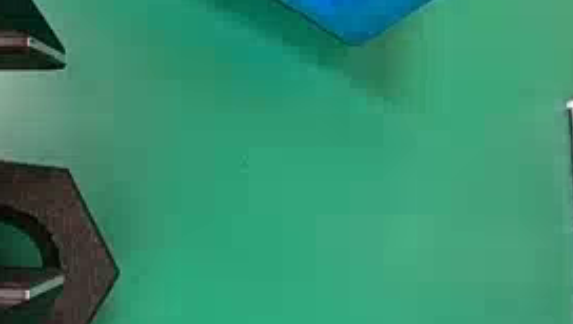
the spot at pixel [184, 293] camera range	25 centimetres
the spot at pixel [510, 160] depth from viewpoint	48 centimetres
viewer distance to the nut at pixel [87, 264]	18 centimetres
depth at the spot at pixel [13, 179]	17 centimetres
